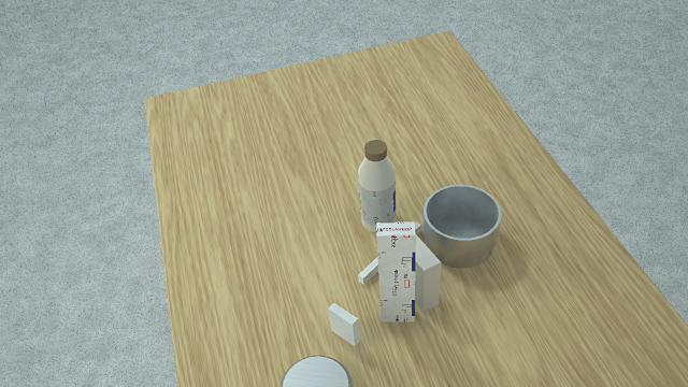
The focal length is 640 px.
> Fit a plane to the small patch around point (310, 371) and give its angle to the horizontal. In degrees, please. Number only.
0
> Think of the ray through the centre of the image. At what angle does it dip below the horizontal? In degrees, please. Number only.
45
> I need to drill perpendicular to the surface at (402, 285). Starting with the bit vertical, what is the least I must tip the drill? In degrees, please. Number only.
90
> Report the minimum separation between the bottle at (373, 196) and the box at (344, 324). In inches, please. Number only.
7
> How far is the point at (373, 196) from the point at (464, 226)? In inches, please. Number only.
6
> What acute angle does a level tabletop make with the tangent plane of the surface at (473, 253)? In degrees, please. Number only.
87
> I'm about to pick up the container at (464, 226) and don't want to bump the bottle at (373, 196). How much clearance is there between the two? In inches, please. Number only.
2
